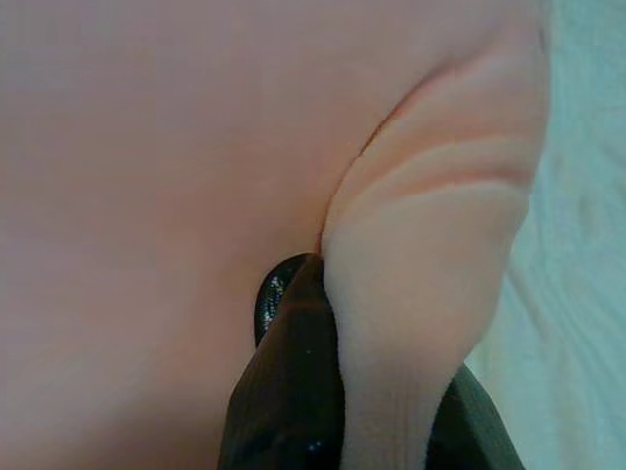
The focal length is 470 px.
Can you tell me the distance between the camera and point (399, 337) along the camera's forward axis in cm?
6.3

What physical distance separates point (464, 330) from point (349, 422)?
2.2 centimetres

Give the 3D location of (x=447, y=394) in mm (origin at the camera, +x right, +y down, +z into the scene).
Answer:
(17, 21, 61)

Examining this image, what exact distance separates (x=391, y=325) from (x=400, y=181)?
0.112 feet

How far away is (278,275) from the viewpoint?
90 millimetres

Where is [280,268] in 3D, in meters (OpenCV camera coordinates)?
(-0.006, 0.007, 0.091)

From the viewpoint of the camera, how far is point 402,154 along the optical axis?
94 mm

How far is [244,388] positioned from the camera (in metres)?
0.063

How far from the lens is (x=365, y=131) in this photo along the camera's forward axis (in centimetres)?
10.0

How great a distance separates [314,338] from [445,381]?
0.018 metres

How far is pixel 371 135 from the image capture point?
0.325ft

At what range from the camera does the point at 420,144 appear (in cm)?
9.6

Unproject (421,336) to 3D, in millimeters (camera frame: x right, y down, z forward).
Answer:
(15, 14, 63)

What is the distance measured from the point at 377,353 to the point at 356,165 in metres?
0.044

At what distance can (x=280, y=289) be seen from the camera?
0.089 metres

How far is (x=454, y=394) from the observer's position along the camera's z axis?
0.061 metres
